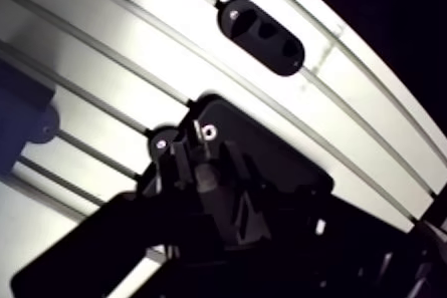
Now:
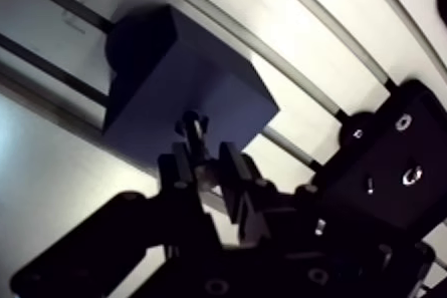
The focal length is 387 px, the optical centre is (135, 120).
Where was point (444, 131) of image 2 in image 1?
[269, 142]
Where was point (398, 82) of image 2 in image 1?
[195, 99]
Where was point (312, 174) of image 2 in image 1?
[135, 184]
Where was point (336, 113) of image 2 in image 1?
[144, 132]
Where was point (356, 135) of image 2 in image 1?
[158, 146]
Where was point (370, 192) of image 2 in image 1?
hidden
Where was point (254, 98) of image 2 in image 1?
[23, 108]
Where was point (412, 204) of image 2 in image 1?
hidden
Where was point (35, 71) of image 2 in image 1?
out of view
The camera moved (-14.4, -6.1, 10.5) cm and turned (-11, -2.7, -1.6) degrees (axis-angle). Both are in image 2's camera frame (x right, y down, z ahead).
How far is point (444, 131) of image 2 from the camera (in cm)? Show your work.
Match in image 1: (269, 142)
Lens distortion: too large to triangulate
Depth ≈ 29.7 cm
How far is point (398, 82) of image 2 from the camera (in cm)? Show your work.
Match in image 1: (195, 99)
Lens distortion: too large to triangulate
Depth ≈ 27.3 cm
